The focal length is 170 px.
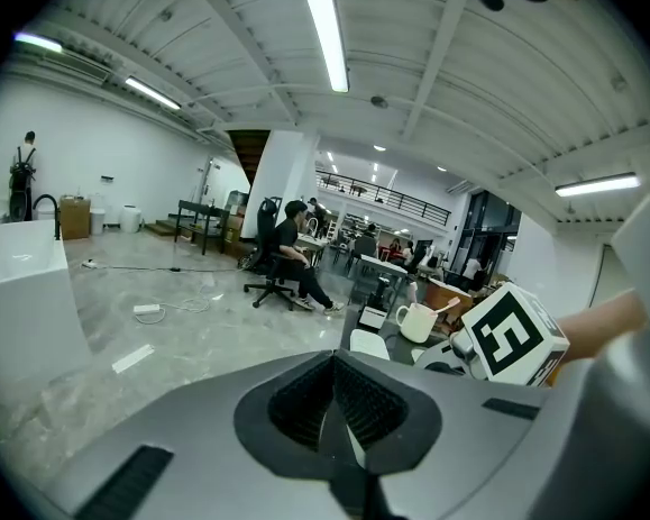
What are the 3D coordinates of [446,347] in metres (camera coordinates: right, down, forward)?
(0.148, 0.106, 0.165)

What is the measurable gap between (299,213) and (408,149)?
207.6 cm

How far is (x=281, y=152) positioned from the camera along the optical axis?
304.4 cm

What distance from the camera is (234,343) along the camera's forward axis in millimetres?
1139

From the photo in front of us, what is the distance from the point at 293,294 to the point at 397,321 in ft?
6.086

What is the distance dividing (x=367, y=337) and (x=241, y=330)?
1314 millimetres

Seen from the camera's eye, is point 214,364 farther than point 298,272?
No

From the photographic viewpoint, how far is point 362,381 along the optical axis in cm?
7.0

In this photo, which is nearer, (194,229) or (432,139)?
(432,139)

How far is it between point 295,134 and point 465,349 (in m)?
3.965

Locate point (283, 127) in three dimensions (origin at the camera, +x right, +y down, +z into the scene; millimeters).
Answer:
(-788, -2479, 2703)

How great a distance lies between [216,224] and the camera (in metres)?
3.360

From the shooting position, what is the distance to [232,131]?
3312 mm

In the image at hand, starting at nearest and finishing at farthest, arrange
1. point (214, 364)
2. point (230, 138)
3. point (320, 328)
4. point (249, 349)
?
point (214, 364) < point (249, 349) < point (320, 328) < point (230, 138)

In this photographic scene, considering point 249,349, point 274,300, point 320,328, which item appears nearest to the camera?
point 249,349

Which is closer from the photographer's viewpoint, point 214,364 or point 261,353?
point 214,364

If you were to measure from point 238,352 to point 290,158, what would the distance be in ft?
11.222

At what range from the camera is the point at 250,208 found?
3125 mm

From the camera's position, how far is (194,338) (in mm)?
1016

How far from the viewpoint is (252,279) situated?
7.942ft

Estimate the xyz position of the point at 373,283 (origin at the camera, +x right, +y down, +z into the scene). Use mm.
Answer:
(805, 393, 2744)

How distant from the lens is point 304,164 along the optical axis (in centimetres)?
264.8

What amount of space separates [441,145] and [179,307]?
3992mm
